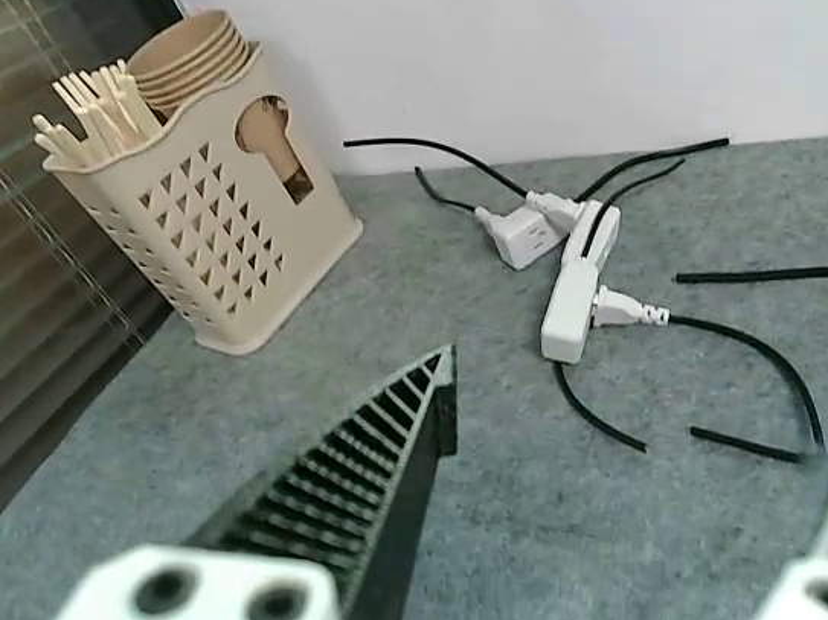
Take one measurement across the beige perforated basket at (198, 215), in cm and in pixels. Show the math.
Physical size ~ 15.0 cm
Edge pixels: (164, 127), (278, 327)
Size in pixels = sqrt((278 - 164)**2 + (327 - 127)**2) = 230 px
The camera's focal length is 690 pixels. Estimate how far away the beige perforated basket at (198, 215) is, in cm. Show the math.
Distance = focal length * physical size / size in pixels = 690 * 15.0 / 230 = 45.0 cm
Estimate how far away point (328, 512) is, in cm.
8.9
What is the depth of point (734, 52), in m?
0.428
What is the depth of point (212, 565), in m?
0.076
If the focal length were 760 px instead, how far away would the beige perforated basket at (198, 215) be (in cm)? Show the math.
Distance = focal length * physical size / size in pixels = 760 * 15.0 / 230 = 49.6 cm
